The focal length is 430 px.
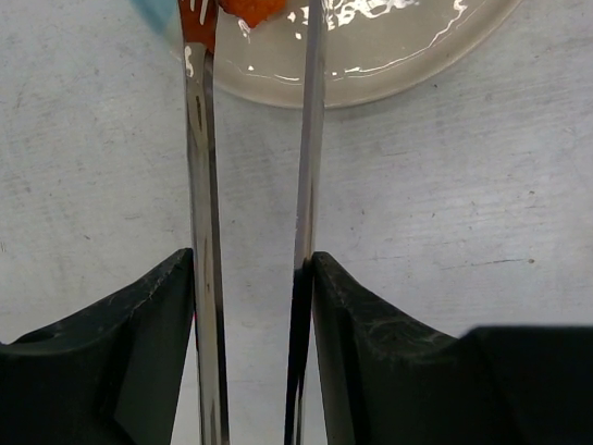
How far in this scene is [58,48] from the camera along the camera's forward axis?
0.224 m

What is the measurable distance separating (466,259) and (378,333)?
6.41 inches

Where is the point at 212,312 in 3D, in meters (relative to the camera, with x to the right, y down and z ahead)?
(-0.031, 0.033, 0.155)

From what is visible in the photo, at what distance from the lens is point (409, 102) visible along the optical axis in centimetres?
20.5

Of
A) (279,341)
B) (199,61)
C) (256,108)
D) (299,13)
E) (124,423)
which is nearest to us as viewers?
(124,423)

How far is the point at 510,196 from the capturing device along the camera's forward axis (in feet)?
0.692

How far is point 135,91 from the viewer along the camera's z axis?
22.5 cm

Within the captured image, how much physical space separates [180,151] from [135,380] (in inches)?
6.56

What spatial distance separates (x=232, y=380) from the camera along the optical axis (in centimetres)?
27.2

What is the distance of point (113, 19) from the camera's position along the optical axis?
0.214 meters

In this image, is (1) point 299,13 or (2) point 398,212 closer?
(1) point 299,13

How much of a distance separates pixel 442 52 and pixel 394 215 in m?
0.080

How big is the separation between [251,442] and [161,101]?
0.736 ft

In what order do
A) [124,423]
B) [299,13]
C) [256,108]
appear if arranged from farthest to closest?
[256,108], [299,13], [124,423]

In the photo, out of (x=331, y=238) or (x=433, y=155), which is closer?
(x=433, y=155)

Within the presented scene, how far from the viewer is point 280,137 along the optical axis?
220 mm

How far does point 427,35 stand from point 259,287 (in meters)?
0.156

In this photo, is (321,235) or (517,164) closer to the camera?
(517,164)

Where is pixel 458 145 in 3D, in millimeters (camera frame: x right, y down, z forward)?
(77, -37, 208)

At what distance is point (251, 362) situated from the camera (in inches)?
10.46

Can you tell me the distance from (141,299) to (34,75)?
205mm

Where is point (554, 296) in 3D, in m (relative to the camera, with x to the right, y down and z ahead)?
(0.129, 0.037, 0.223)

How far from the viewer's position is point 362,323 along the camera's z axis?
0.274 ft
